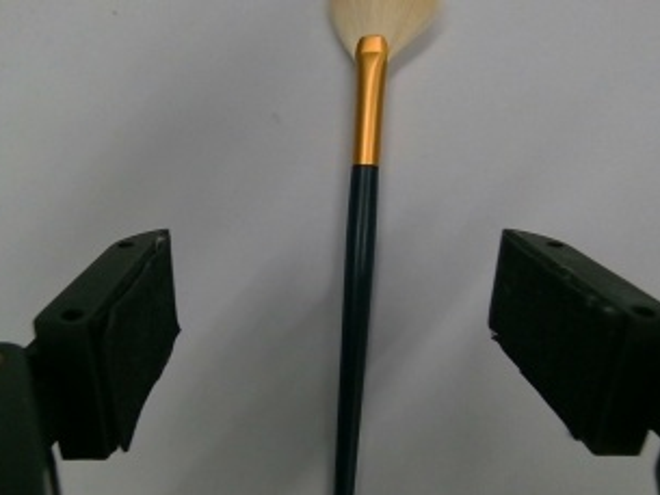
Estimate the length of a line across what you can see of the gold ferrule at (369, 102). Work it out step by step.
True size ≈ 3.4 cm
Edge pixels: (368, 163), (371, 35)
Size in the image = √((371 - 368)² + (163 - 35)²) = 128 px
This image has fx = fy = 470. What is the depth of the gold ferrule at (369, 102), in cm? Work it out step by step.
Depth = focal length · true size / size in the image = 470 · 3.4 / 128 = 12.5 cm
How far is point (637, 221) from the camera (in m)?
0.131
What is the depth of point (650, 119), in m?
0.130
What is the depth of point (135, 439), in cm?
13.8
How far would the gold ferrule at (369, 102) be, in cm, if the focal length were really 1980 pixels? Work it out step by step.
Depth = focal length · true size / size in the image = 1980 · 3.4 / 128 = 52.6 cm
